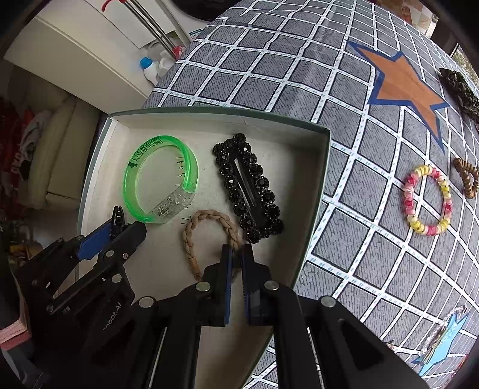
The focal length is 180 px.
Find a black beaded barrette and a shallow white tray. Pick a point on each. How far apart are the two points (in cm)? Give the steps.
Black beaded barrette: pixel (247, 185), depth: about 12.8 cm
Shallow white tray: pixel (292, 153), depth: about 12.8 cm
Gap across the image: about 4.2 cm
Depth gap = 12.8 - 12.8 = 0.0 cm
Straight-line distance = sqrt(gap across the image^2 + depth gap^2) = sqrt(4.2^2 + 0.0^2) = 4.2 cm
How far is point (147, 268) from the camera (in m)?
0.152
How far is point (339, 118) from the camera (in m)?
0.123
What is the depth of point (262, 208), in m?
0.124
